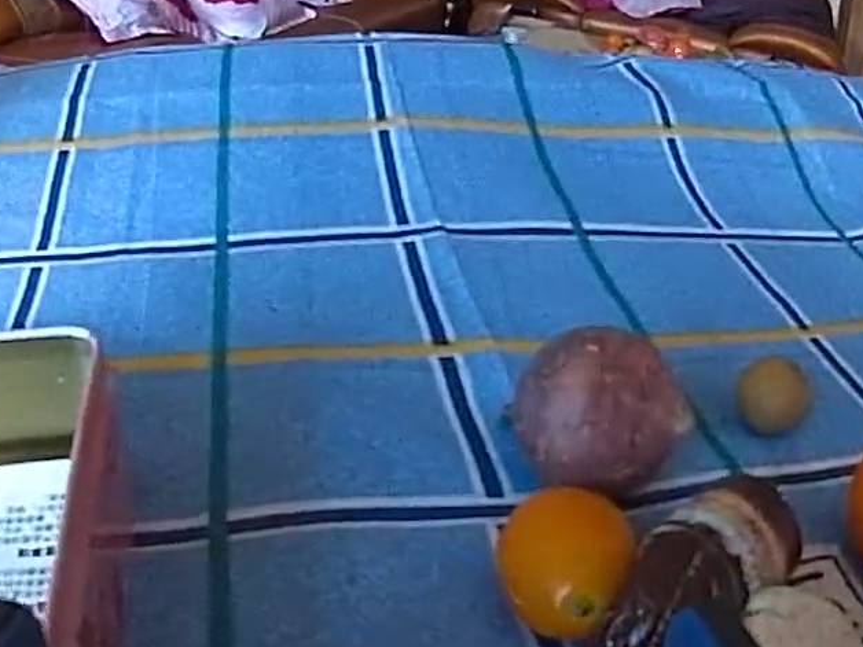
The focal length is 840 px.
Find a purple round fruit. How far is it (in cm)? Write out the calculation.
Pixel: (599, 411)
Endpoints: (559, 334), (637, 490)
Apparent size = sqrt((637 - 559)^2 + (490 - 334)^2) = 174 px
Physical size ≈ 4.7 cm
Depth = focal length * physical size / apparent size = 840 * 4.7 / 174 = 22.7 cm
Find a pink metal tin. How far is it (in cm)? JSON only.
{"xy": [81, 541], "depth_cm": 16.3}
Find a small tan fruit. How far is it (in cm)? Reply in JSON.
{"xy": [771, 394], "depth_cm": 24.9}
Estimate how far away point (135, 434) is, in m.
0.254
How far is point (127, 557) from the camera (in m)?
0.208
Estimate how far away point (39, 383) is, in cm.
22.5
